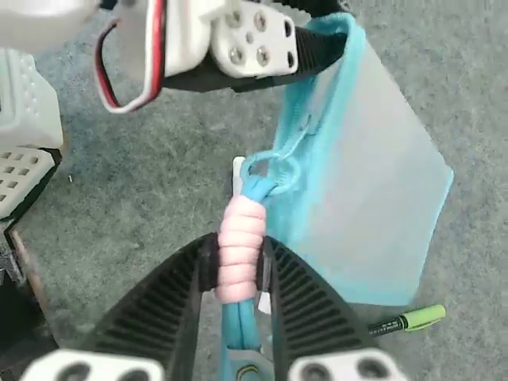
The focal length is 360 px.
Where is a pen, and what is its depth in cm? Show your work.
Position in the image: (413, 320)
Edge pixels: (404, 312), (410, 330)
Size in pixels = √((410 − 404)² + (330 − 312)²) = 19 px
Real size ≈ 1.6 cm
Distance from the camera = focal length × real size ÷ size in pixels = 360 × 1.6 ÷ 19 = 30.3 cm
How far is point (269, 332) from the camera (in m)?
0.285
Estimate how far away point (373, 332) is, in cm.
29.7
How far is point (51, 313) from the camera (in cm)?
25.6
